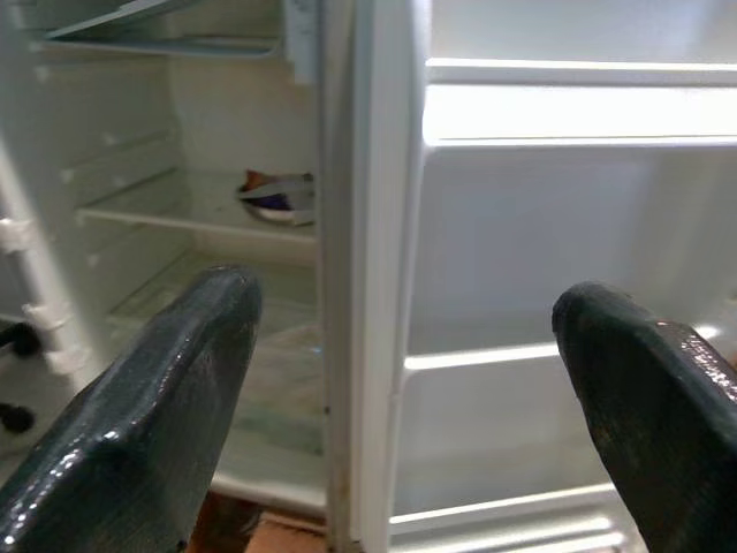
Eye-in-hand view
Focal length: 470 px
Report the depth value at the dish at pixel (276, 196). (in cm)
60.7 cm.
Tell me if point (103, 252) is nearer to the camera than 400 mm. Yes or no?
No.
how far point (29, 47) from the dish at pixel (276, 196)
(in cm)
33.3 cm.
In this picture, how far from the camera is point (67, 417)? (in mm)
58 mm.
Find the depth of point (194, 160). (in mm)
837 mm.
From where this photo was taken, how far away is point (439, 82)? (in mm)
310 mm.
